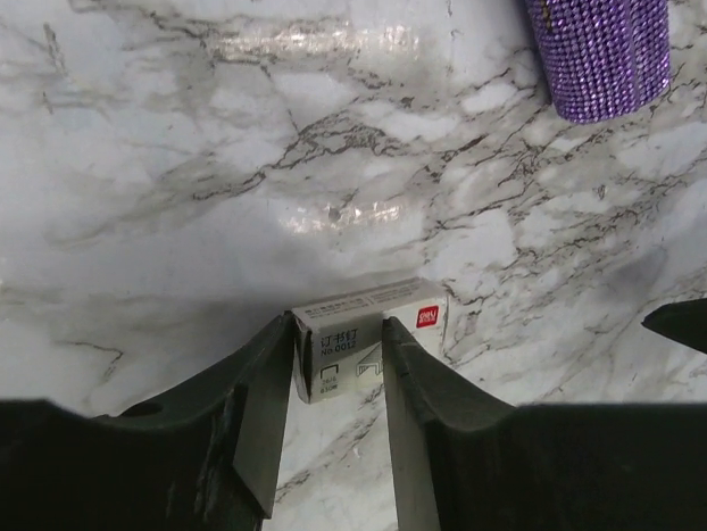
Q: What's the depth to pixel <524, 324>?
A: 21.6 centimetres
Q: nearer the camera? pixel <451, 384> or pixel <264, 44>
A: pixel <451, 384>
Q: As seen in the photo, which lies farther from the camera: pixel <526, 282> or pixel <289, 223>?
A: pixel <526, 282>
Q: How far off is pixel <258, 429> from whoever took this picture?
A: 9.2 centimetres
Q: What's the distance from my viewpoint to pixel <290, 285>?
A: 14.8 centimetres
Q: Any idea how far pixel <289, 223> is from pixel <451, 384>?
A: 7.5 centimetres
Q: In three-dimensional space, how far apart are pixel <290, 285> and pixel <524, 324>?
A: 12.6 centimetres
